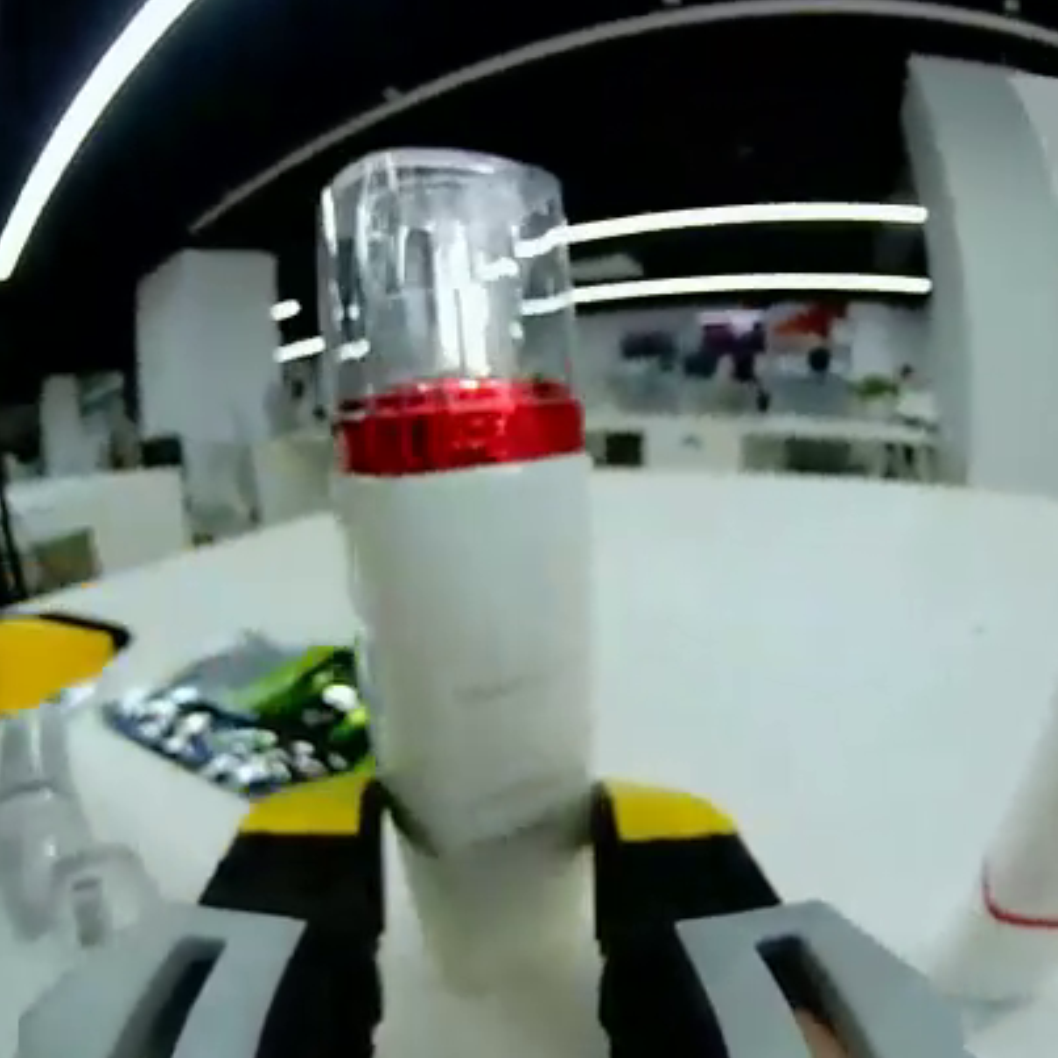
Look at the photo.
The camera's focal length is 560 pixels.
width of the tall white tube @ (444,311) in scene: 0.035 meters
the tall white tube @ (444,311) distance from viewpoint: 0.070 meters
